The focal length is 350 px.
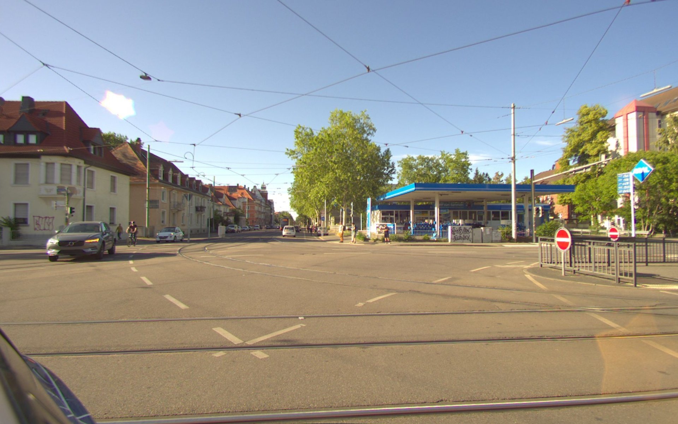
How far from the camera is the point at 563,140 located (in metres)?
60.0

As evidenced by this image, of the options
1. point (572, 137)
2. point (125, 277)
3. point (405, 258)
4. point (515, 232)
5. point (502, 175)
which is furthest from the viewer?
point (502, 175)

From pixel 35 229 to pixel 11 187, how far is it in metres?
3.96

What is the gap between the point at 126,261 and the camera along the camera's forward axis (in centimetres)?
1591

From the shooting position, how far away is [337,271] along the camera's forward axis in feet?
38.3

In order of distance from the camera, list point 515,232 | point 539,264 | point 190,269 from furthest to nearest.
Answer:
point 515,232 → point 539,264 → point 190,269

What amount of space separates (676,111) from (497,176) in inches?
1039

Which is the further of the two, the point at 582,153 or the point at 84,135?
the point at 582,153

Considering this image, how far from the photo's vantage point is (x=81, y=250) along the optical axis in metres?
15.1

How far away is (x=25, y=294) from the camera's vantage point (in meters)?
7.58

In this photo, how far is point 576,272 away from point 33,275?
16.4 meters

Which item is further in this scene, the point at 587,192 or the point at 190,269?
the point at 587,192

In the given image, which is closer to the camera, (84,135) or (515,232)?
(515,232)

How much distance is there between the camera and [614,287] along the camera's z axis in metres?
8.21

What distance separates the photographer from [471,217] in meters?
52.6

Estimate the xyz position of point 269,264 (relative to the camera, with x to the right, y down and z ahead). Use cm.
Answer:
(-262, 211, 1436)

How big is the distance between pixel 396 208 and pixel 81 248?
3917 centimetres

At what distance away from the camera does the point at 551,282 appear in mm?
9365

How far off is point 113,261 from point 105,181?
2478 cm

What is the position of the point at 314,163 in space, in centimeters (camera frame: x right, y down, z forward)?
(-255, -610, 4646)

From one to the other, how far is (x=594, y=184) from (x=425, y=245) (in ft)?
102

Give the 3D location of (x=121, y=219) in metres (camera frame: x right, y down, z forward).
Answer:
(-23.75, 0.90, 39.40)

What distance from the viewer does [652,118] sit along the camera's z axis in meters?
50.3
